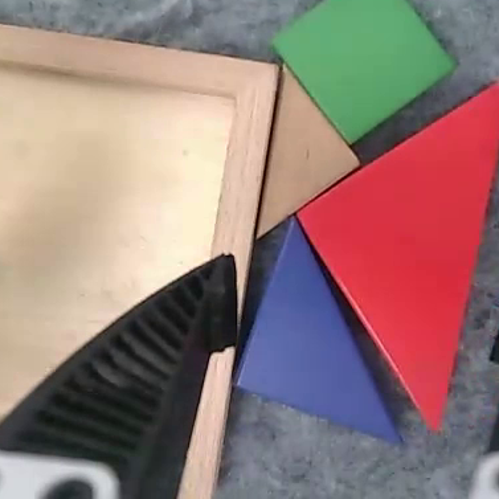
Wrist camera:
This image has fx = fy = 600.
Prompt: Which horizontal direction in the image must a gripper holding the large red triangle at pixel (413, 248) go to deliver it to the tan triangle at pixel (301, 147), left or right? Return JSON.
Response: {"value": "left"}

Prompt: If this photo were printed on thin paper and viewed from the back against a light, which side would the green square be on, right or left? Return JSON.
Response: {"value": "left"}

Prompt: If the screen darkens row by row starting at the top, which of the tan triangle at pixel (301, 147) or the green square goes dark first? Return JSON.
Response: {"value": "the green square"}

